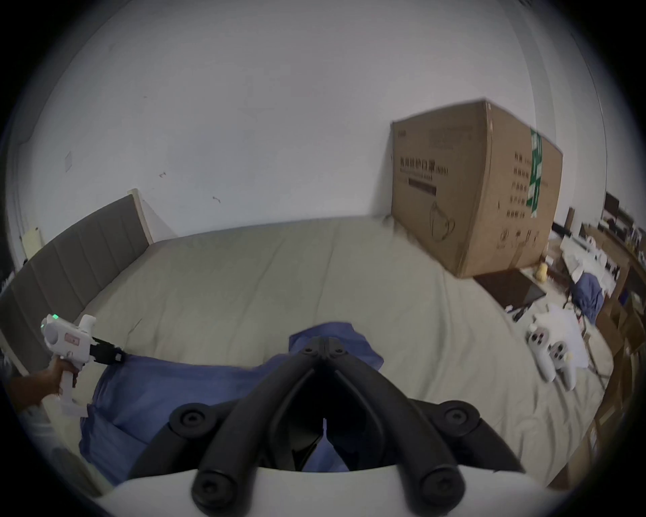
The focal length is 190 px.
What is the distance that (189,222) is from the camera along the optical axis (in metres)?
0.94

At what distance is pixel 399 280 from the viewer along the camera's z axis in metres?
0.48

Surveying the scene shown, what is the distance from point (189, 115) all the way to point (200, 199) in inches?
18.79

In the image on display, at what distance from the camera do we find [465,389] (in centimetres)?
20.6

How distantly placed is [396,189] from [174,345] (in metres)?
1.05

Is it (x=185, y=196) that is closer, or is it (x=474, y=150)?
(x=474, y=150)

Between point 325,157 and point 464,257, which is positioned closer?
point 464,257

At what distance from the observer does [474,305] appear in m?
0.36

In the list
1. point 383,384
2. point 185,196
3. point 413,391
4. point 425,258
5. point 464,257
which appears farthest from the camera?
point 185,196

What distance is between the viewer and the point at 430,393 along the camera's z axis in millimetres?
220

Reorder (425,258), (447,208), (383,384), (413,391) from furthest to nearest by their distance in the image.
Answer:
(425,258), (447,208), (413,391), (383,384)

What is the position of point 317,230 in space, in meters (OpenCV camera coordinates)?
(-0.021, -0.120, 0.812)

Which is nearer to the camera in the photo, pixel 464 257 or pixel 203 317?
pixel 203 317

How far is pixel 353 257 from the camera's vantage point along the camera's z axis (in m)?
0.60

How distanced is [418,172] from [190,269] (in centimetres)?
93.6

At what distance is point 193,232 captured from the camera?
97.0 cm

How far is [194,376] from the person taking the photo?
0.821 ft

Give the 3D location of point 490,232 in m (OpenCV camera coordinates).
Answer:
(0.455, -0.071, 0.388)

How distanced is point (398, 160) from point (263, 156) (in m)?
0.64

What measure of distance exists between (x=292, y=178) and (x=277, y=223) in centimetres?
23.7

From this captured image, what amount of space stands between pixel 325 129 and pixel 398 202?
1.632ft

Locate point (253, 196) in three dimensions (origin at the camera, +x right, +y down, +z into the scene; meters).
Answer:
(-0.351, -0.320, 0.904)

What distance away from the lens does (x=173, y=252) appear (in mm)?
759
